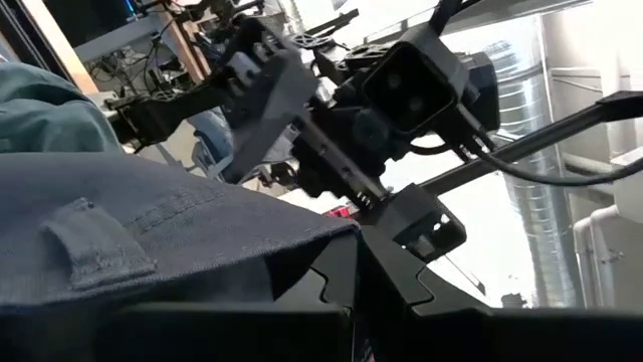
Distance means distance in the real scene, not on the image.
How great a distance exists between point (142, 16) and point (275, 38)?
2086 millimetres

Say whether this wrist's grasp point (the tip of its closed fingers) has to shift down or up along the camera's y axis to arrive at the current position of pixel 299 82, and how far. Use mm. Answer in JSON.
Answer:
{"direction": "up", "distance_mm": 74}

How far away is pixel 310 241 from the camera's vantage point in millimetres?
106

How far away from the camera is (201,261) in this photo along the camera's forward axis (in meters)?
0.10

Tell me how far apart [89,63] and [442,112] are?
7.787ft

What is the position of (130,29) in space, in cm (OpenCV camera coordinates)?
(-110.1, -87.6, 183.2)

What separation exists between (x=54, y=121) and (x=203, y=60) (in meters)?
1.88

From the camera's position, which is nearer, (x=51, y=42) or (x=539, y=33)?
(x=51, y=42)

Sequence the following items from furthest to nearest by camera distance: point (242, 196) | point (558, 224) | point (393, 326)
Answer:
point (558, 224) → point (242, 196) → point (393, 326)

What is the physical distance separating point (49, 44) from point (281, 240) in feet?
2.38

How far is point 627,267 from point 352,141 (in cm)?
282.6

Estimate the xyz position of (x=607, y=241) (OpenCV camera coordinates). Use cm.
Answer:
(178.3, 36.5, 202.2)

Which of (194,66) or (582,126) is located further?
(194,66)

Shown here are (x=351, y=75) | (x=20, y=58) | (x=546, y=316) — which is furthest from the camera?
(x=20, y=58)

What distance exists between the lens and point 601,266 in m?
2.11

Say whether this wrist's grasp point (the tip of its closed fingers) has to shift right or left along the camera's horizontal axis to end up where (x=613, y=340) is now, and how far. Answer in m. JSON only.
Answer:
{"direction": "right", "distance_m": 0.021}

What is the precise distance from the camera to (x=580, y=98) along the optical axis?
2.25 m

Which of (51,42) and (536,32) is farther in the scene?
(536,32)

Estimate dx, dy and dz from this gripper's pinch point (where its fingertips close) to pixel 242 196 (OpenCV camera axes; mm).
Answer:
(-43, -14, 24)

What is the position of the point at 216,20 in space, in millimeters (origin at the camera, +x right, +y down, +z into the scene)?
(-732, -1114, 2210)

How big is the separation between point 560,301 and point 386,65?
145.57 inches

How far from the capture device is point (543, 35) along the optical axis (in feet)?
7.18

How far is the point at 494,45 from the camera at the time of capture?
7.385 feet

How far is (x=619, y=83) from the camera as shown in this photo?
183.1 centimetres

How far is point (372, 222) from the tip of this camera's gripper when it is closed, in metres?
0.09

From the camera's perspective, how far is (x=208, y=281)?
103mm

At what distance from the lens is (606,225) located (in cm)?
198.4
